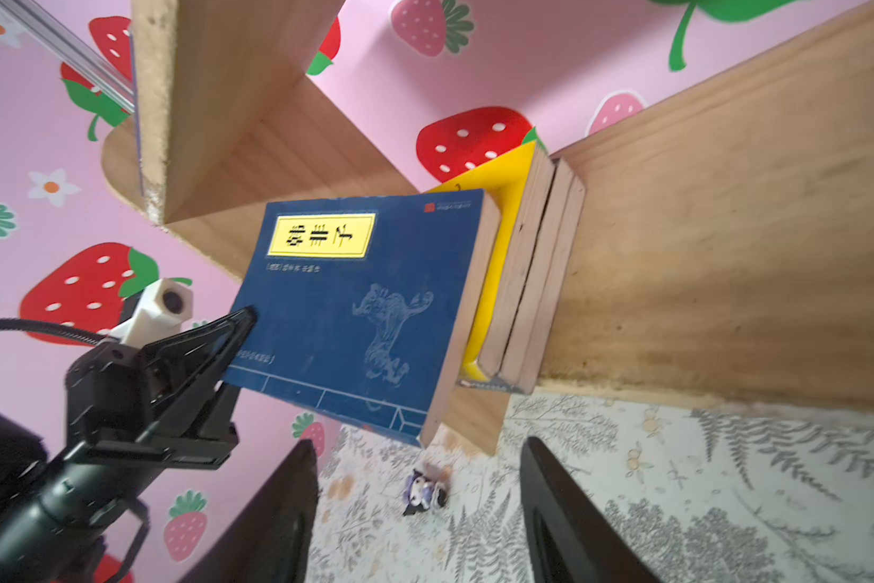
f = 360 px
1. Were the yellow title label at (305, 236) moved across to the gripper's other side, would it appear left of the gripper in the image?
no
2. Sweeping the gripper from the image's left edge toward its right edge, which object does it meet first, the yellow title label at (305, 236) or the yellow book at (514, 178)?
the yellow title label
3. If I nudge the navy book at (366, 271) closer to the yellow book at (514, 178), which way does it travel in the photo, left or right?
right
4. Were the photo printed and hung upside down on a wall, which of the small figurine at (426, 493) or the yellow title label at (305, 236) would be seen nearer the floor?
the yellow title label
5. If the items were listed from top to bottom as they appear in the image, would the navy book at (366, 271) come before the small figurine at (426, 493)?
yes
